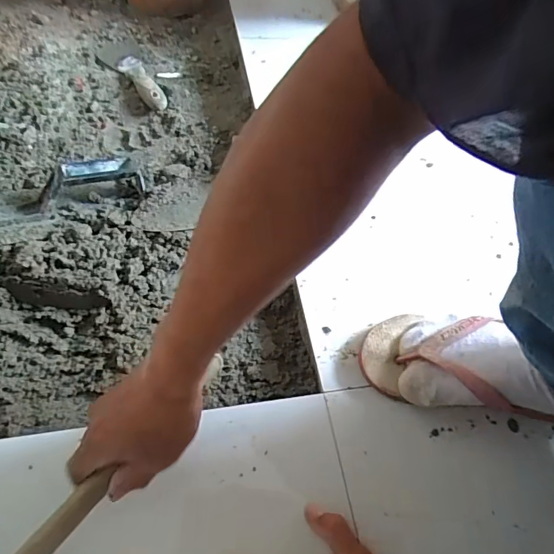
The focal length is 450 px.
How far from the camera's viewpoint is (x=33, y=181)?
1.983ft

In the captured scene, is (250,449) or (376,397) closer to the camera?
(250,449)

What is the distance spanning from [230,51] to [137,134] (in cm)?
24.9

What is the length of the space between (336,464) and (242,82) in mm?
607

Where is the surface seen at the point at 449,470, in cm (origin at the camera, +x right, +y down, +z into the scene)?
(16.2, 18.3, 43.7)

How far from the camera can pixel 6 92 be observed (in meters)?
0.682

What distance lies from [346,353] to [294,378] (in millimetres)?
62

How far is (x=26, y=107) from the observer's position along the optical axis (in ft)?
2.208

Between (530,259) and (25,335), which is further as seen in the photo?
(25,335)

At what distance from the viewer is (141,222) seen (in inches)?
21.04

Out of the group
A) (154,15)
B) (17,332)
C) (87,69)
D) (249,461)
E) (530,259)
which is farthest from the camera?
(154,15)

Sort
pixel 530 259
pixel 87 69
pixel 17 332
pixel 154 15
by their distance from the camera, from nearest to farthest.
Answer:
pixel 530 259 → pixel 17 332 → pixel 87 69 → pixel 154 15

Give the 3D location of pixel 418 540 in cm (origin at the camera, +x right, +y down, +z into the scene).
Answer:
(12.1, 22.5, 39.7)

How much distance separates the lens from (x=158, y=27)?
83.6 cm

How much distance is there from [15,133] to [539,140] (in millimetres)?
696

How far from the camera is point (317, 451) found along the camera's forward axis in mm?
425

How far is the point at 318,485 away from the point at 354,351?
0.137m

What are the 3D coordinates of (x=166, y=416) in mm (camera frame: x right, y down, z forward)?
(-73, 91, 298)

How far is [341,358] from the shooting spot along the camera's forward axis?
474 millimetres

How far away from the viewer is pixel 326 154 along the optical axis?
213 millimetres

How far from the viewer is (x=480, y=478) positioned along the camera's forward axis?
437 mm

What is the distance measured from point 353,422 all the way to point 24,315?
35.4 cm

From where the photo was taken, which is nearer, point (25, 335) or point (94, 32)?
point (25, 335)
